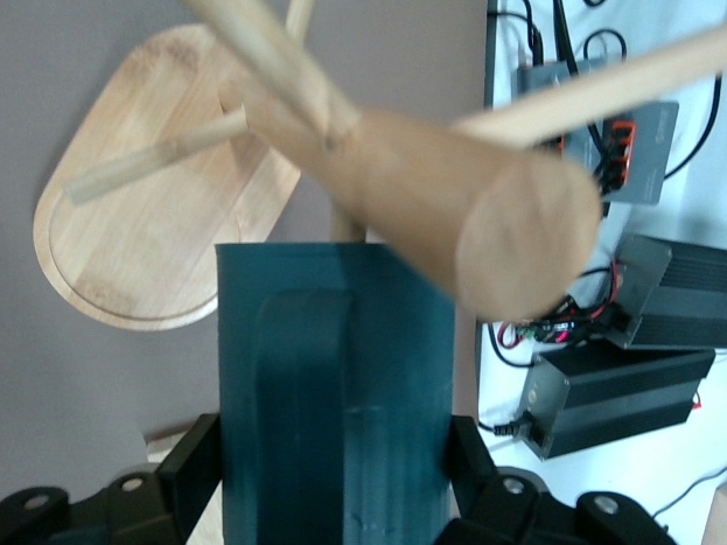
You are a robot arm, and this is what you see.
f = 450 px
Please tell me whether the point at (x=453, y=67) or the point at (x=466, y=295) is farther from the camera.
the point at (x=453, y=67)
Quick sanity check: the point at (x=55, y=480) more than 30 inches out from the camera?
no
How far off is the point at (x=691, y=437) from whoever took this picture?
29.6 inches
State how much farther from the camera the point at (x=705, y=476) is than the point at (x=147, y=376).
18.7 inches
